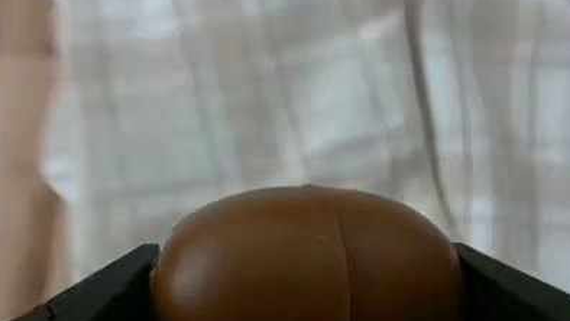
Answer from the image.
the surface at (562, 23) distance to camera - 22 centimeters
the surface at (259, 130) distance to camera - 20 centimeters
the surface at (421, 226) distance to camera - 9 centimeters
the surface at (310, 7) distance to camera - 21 centimeters
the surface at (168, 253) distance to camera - 9 centimeters
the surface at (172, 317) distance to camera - 8 centimeters
